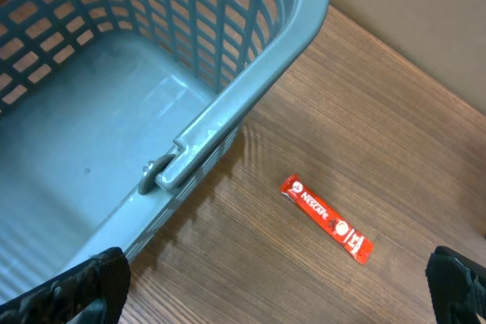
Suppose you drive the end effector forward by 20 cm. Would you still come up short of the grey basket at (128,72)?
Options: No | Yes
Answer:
Yes
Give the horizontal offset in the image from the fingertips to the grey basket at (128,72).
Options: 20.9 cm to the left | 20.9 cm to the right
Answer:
20.9 cm to the left
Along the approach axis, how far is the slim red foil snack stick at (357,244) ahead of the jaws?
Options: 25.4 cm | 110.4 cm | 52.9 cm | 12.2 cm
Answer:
25.4 cm
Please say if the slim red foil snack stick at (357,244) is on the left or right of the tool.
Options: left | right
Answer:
right
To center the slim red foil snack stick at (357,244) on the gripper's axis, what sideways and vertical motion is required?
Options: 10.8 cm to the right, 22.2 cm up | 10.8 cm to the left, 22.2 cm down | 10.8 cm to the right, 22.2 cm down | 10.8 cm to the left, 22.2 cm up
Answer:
10.8 cm to the right, 22.2 cm down
